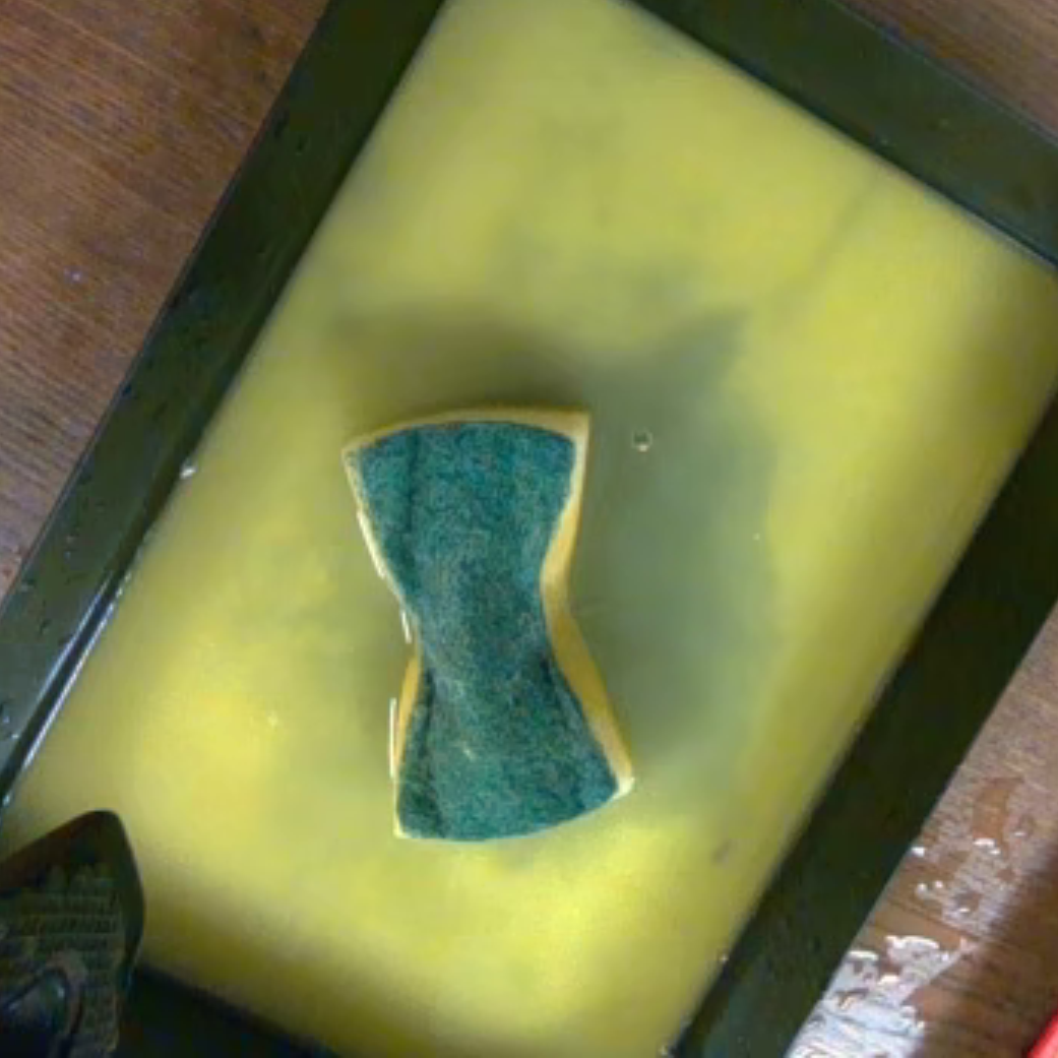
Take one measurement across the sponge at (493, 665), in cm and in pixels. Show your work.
True span ≈ 9.2 cm
Edge pixels: (462, 412), (514, 832)
Span in pixels = √((514 − 462)² + (832 − 412)²) = 423 px
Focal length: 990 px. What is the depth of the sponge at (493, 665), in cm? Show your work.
Distance = focal length × true span / span in pixels = 990 × 9.2 / 423 = 21.5 cm
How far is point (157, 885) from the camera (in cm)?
23.7
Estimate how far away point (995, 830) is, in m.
0.256
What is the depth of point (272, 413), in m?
0.231
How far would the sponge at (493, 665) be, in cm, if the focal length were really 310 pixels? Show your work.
Distance = focal length × true span / span in pixels = 310 × 9.2 / 423 = 6.7 cm
